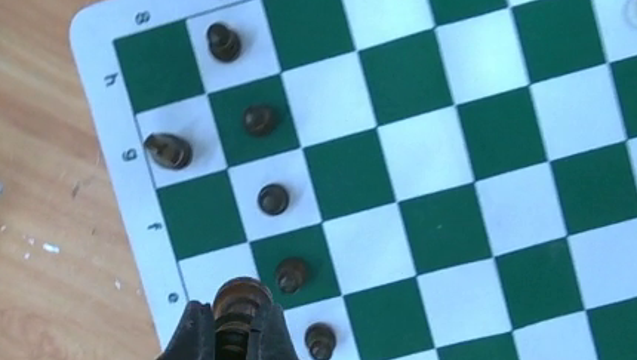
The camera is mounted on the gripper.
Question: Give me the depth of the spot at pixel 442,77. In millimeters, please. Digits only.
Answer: 312

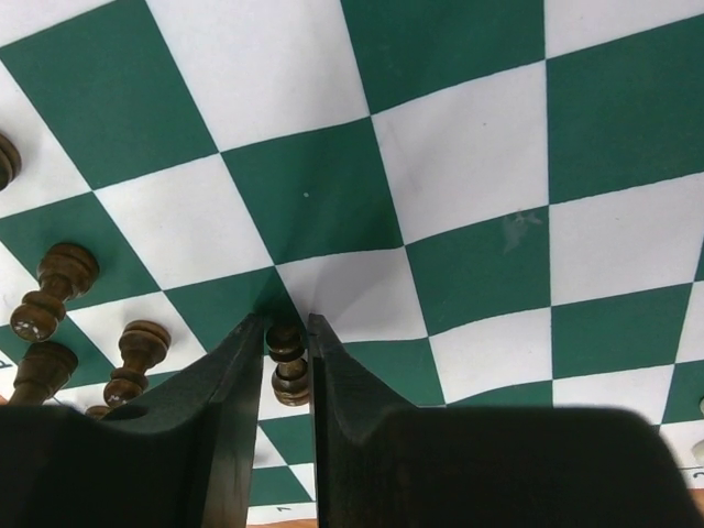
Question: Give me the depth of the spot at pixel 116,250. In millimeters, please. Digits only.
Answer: 130

